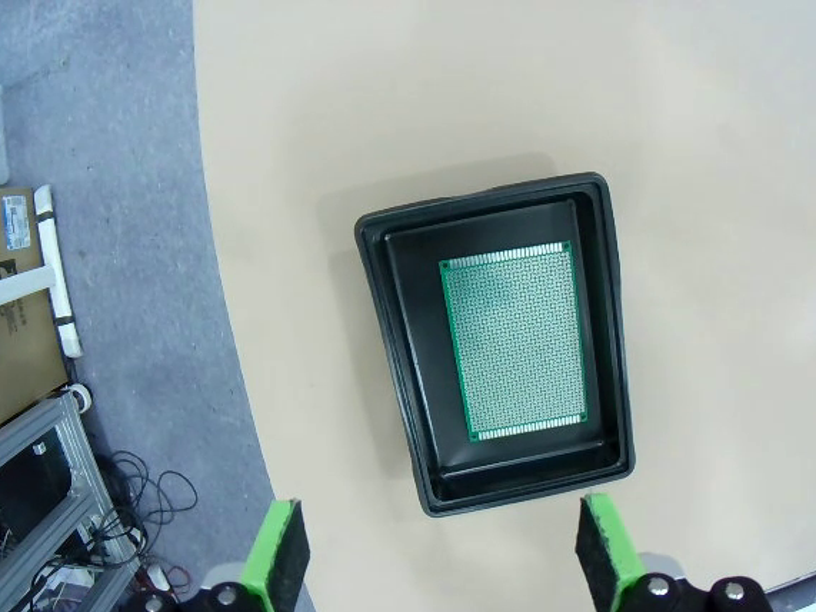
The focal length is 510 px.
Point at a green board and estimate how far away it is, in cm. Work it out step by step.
Position in the image: (509, 299)
Edge pixels: (455, 351), (579, 331)
Span in pixels = sqrt((579 - 455)**2 + (351 - 331)**2) = 126 px
Actual span ~ 7.8 cm
Depth = focal length * actual span / span in pixels = 510 * 7.8 / 126 = 31.6 cm
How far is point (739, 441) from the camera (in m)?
0.342
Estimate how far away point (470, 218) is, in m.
0.285
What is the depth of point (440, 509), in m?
0.316
